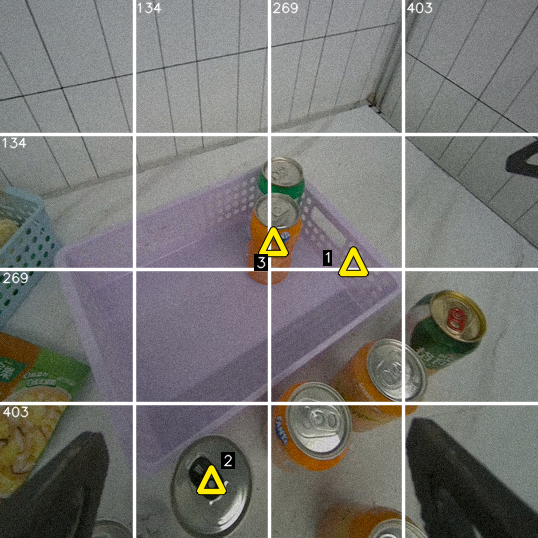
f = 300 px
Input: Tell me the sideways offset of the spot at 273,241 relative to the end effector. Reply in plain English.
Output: Maybe 4.1 cm right.
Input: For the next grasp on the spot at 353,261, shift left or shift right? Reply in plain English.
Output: Right.
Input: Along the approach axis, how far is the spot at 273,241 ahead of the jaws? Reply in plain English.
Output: That'd be 26.7 cm.
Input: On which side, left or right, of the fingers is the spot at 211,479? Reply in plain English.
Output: From what I can see, left.
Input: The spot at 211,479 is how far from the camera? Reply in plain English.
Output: It's roughly 19.2 cm from the lens.
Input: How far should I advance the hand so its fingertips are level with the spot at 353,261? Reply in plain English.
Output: The spot at 353,261: 29.9 cm.
